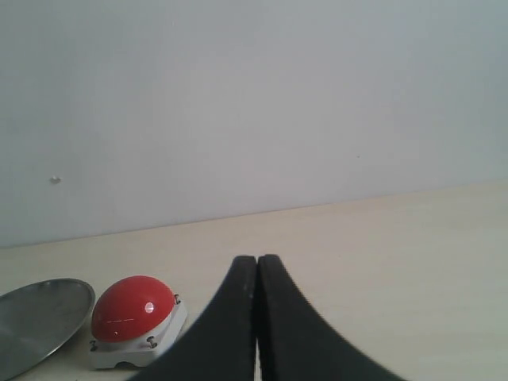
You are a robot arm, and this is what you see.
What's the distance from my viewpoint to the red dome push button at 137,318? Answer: 400mm.
